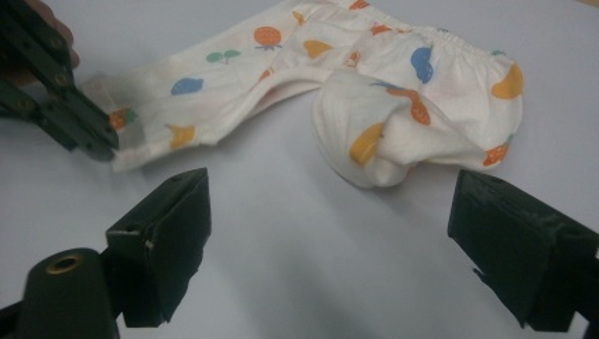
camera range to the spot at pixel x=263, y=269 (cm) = 16.8
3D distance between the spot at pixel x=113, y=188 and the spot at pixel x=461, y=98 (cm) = 25.6
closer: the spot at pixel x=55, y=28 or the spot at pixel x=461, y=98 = spot at pixel x=55, y=28
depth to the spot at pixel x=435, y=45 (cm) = 24.7
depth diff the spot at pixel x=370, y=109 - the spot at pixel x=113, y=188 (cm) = -5.0
